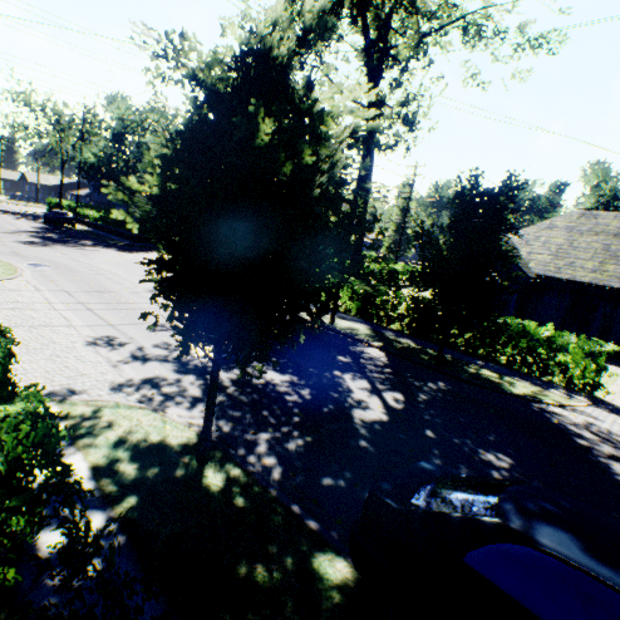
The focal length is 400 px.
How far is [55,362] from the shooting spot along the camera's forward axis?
8490mm

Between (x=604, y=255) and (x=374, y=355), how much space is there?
56.1 ft

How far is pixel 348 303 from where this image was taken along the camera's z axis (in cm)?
2069

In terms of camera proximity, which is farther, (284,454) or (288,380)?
(288,380)

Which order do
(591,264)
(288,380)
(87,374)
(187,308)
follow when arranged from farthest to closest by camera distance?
(591,264) > (288,380) > (87,374) > (187,308)

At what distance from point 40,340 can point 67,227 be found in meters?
36.3

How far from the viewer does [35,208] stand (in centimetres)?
6298

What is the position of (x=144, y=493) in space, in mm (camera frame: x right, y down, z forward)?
(-2183, 2402, 5192)

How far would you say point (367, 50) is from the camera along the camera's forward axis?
19.8 m

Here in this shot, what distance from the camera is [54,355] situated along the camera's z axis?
346 inches

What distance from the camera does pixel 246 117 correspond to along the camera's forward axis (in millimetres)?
4770

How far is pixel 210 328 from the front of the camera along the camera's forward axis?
18.3 feet

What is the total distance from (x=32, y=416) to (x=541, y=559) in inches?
176

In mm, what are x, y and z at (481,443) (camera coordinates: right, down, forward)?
(3532, 2780, 8941)

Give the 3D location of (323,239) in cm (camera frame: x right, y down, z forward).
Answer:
(13, -83, 465)

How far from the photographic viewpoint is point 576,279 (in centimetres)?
2256

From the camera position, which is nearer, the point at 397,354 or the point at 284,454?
the point at 284,454

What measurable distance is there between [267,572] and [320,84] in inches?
241

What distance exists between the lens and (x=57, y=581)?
380 centimetres

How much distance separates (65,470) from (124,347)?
807 centimetres

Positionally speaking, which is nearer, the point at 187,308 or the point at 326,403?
the point at 187,308

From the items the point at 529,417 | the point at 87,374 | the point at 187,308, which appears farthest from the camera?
the point at 529,417

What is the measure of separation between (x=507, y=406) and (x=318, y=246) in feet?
30.6
